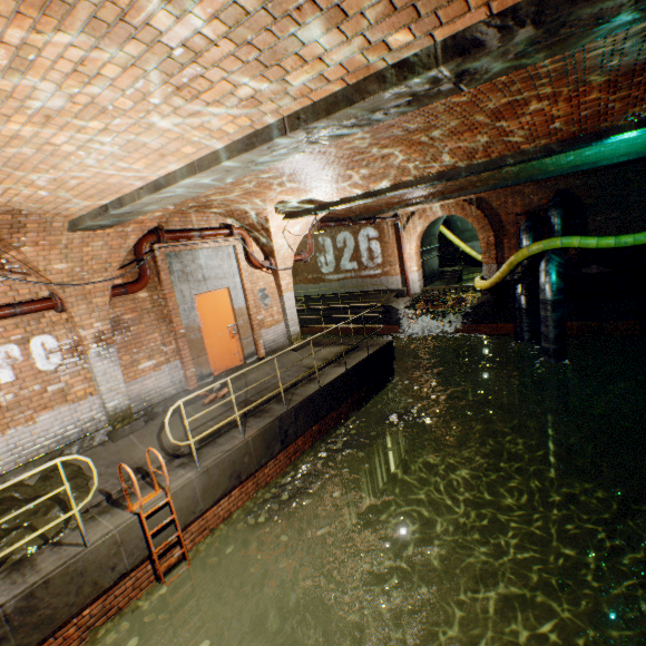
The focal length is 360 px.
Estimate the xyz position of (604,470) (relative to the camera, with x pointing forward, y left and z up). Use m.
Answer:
(11.27, -9.14, -4.78)

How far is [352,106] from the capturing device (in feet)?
8.21

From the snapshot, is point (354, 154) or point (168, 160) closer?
point (168, 160)

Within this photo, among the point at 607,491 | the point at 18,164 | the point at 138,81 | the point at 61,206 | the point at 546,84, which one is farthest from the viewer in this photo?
the point at 607,491

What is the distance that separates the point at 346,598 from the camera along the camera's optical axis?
847 cm

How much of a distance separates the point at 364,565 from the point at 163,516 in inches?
234

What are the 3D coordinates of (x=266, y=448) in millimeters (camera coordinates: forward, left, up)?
(7457, 1151, -2585)

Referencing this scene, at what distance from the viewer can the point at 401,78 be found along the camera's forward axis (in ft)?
7.42

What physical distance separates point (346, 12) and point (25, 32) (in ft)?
5.67

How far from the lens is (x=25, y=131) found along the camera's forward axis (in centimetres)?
301

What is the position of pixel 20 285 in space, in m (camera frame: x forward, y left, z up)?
(6.24, 5.11, 0.64)

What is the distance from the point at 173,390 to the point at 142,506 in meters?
3.30

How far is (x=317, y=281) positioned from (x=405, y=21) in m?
20.2

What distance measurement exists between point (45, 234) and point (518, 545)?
12796mm

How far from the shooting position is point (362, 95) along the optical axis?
244cm

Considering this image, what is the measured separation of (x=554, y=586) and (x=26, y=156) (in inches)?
483

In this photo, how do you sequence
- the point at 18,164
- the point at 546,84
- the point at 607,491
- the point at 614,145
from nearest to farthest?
the point at 18,164 → the point at 546,84 → the point at 614,145 → the point at 607,491

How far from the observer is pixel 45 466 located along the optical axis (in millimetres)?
4623

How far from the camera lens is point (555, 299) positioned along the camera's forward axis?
33.9ft

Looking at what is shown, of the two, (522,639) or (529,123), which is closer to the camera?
(529,123)

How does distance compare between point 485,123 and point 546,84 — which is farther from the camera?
point 485,123

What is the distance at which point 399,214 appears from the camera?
1784cm

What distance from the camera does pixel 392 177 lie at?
7126mm
